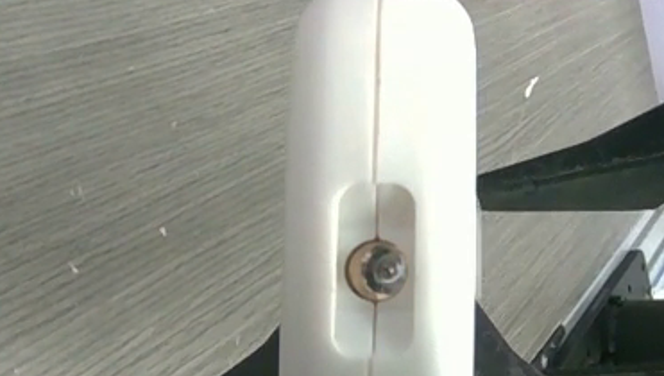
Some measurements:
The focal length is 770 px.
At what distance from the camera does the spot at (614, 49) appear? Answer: about 64.1 cm
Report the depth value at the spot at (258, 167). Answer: about 29.8 cm
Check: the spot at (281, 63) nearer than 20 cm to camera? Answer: no
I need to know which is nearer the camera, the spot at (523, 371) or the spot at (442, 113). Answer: the spot at (442, 113)
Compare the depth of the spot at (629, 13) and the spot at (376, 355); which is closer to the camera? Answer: the spot at (376, 355)
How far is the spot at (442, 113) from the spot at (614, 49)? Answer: about 62.9 cm
